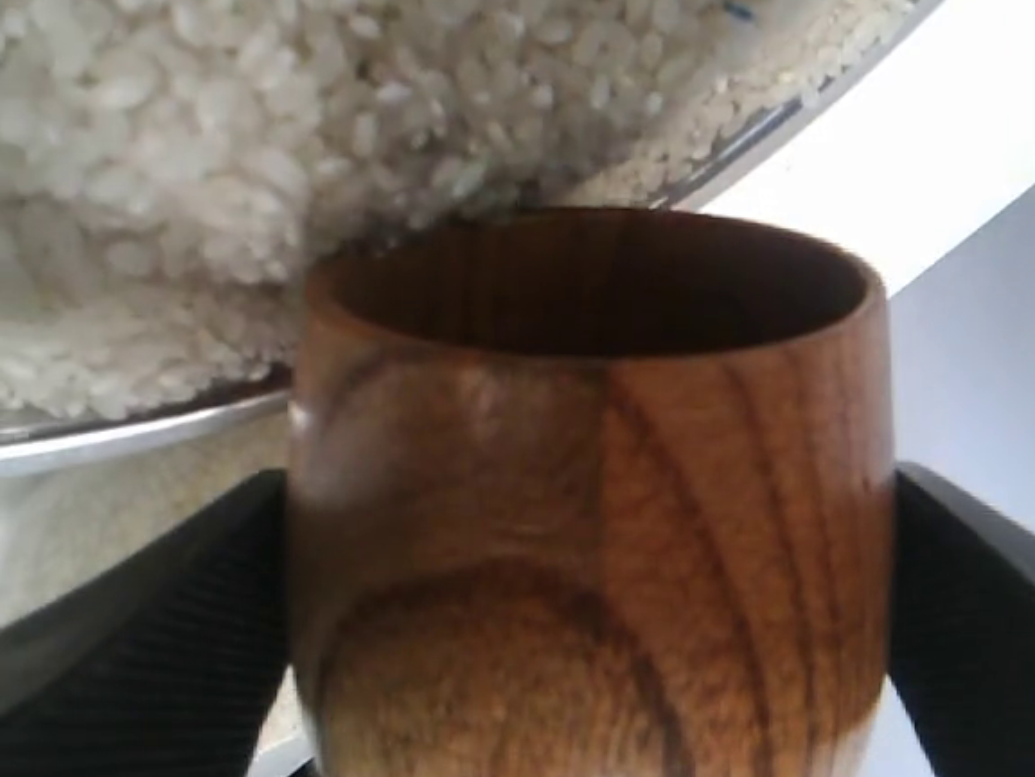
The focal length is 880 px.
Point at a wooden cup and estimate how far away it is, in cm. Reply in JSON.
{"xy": [593, 463], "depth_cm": 7.6}
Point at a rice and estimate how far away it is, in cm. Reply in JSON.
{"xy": [221, 107], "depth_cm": 8.6}
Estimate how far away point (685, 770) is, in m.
0.080
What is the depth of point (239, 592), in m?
0.096
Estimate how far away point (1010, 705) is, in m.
0.085
